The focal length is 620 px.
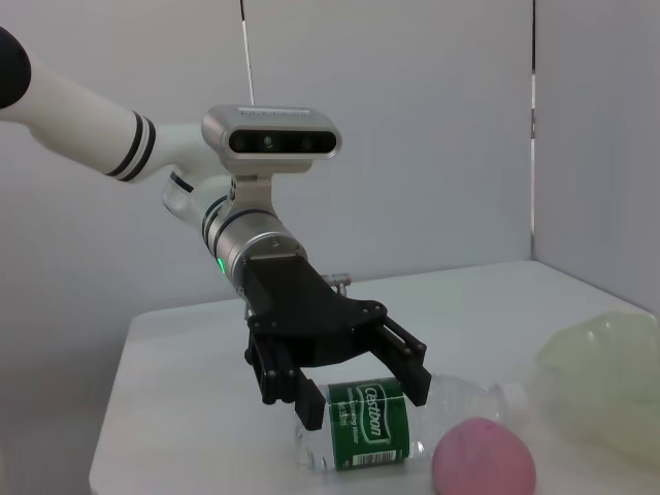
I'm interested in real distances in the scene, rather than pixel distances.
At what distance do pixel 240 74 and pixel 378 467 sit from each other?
0.542 metres

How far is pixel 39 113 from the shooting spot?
1.542 feet

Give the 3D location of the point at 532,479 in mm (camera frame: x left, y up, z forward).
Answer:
(-128, -151, 412)

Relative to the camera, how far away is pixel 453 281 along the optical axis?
2.902ft

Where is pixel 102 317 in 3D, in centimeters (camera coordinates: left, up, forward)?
(31.4, -9.2, 84.3)

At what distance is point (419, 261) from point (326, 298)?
56.3 cm

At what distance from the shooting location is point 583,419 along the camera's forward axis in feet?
1.663

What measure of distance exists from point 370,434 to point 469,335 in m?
0.282

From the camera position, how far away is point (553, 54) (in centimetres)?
84.0

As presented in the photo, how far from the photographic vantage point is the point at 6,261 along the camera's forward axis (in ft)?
2.619

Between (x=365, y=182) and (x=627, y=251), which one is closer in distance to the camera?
(x=627, y=251)

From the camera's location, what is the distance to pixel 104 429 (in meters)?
0.545

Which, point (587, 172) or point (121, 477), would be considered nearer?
point (121, 477)

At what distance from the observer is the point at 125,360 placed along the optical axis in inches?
27.03

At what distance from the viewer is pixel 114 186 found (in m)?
0.804

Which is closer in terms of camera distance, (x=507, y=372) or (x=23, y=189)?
(x=507, y=372)

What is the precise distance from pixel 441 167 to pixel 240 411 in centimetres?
48.9

